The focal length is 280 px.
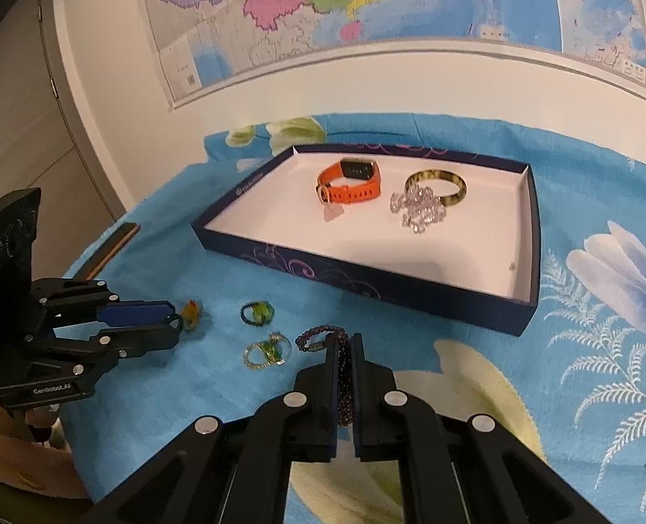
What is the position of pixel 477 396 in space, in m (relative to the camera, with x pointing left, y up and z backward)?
(-0.080, -0.070, -0.120)

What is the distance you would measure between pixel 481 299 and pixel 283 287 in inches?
5.56

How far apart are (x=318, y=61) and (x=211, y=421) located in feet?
1.49

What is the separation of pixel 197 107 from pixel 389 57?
0.45 meters

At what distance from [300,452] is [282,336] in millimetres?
117

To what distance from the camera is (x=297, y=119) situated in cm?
43.4

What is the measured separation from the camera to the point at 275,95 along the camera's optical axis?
432 mm

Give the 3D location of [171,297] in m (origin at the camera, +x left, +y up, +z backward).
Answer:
(0.145, -0.032, -0.241)

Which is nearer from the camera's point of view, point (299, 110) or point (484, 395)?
point (484, 395)

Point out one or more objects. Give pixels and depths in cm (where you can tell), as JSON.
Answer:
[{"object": "mottled bangle", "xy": [437, 185]}, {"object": "clear bead bracelet", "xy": [416, 208]}, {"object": "phone-like slab", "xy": [116, 245], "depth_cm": 35.6}, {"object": "dark blue box tray", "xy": [354, 275], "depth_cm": 17.8}, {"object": "gold chain ring", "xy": [269, 353]}, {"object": "orange watch", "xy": [352, 183]}]

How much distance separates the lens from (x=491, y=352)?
135mm

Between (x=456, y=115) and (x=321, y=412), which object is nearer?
(x=321, y=412)

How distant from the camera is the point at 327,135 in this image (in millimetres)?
416

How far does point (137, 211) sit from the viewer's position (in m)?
0.45

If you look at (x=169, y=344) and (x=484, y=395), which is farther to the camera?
(x=169, y=344)

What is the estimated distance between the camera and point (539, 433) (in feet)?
0.30

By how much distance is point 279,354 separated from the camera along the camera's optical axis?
0.17 m

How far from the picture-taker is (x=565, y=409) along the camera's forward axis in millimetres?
94
